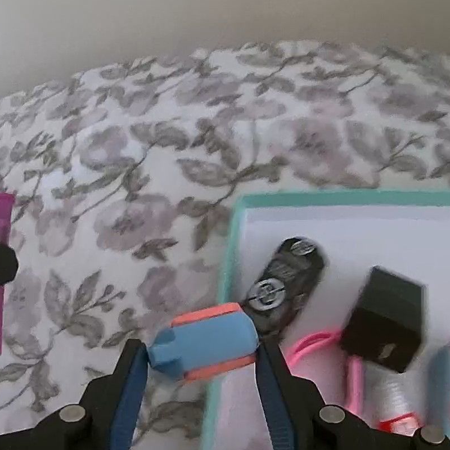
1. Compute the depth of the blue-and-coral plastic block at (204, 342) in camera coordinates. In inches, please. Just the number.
4.5
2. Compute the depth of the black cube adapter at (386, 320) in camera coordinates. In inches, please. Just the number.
5.8
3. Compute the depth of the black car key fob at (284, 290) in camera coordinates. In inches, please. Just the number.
7.5
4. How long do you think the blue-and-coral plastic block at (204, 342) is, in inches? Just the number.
1.5
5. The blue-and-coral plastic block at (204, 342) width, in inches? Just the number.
0.9
